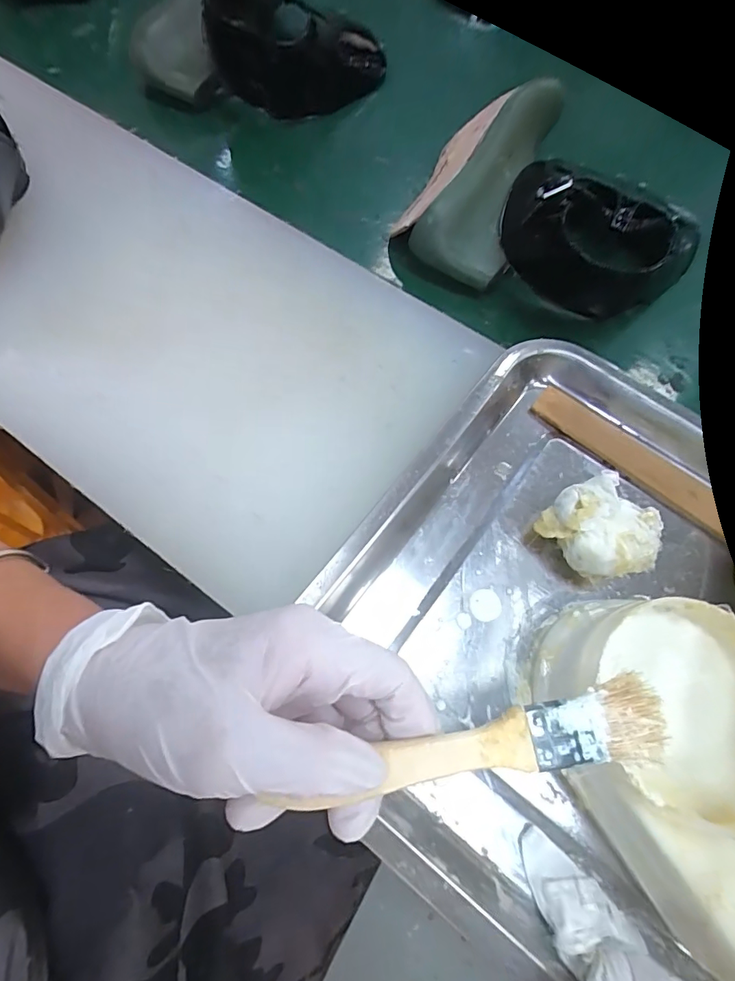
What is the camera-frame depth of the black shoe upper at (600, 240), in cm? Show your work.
Opposite edges: (503, 207), (683, 275)
Actual span across the view ≈ 15.3 cm
Span in the image = sqrt((683 - 503)^2 + (275 - 207)^2) = 192 px
Focal length ≈ 470 px
Distance = focal length * actual span / span in the image = 470 * 15.3 / 192 = 37.5 cm
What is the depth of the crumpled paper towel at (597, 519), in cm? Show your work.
Opposite edges: (562, 490), (647, 571)
Actual span across the view ≈ 6.3 cm
Span in the image = sqrt((647 - 562)^2 + (571 - 490)^2) = 117 px
Distance = focal length * actual span / span in the image = 470 * 6.3 / 117 = 25.3 cm
